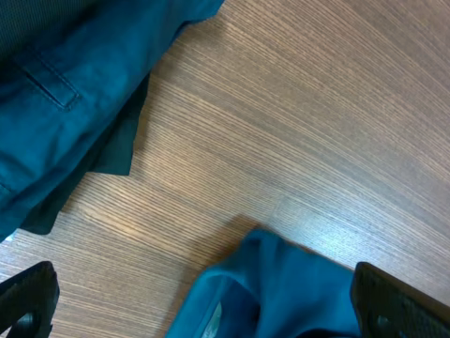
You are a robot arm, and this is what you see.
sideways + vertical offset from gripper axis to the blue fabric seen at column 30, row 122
To aim the arm at the blue fabric seen at column 30, row 122, jog it 9.6 cm left and 2.2 cm up.
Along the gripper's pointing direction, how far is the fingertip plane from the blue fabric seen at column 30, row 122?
Along the gripper's pointing direction, the blue fabric seen at column 30, row 122 lies ahead of the fingertips by 9.0 cm.
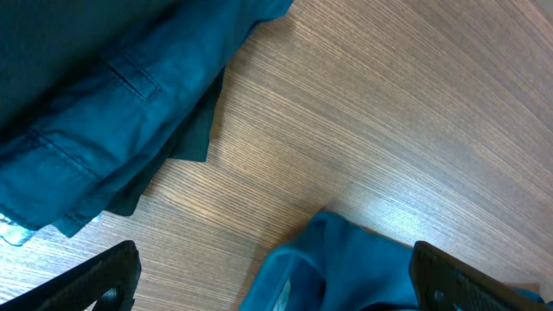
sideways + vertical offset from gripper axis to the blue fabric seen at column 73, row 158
To aim the arm at the blue fabric seen at column 73, row 158, jog it 11.4 cm left and 0.2 cm up.
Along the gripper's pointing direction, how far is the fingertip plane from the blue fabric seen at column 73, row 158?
Along the gripper's pointing direction, the blue fabric seen at column 73, row 158 lies ahead of the fingertips by 6.9 cm.
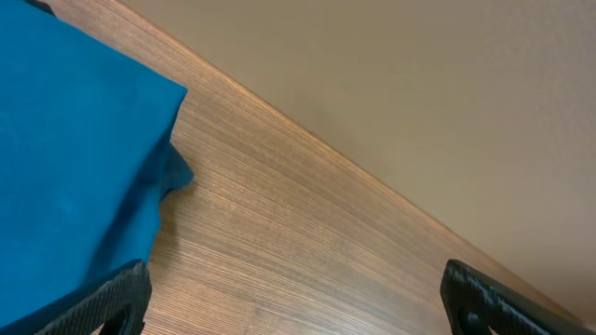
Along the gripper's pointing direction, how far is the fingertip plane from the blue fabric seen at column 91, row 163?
Along the gripper's pointing direction, the blue fabric lies ahead of the fingertips by 12.2 cm.
